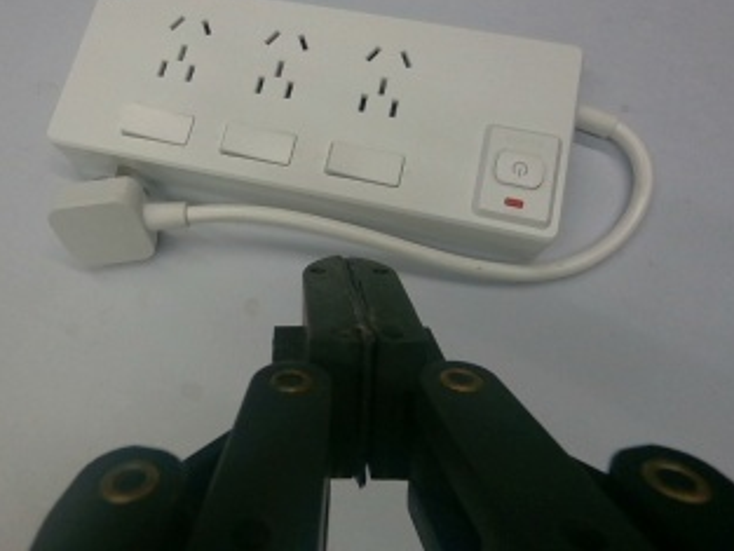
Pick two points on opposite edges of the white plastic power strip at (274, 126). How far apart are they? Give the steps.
Physical size: about 21.4 cm
Edge pixels: (52, 126), (573, 126)
Size in the image = 573 - 52 = 521 px
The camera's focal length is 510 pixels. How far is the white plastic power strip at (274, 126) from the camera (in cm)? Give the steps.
Depth = focal length * physical size / size in the image = 510 * 21.4 / 521 = 20.9 cm
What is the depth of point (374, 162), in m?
0.201
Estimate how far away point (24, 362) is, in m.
0.221
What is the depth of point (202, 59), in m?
0.220
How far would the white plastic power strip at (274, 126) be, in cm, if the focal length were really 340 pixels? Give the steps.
Depth = focal length * physical size / size in the image = 340 * 21.4 / 521 = 14.0 cm
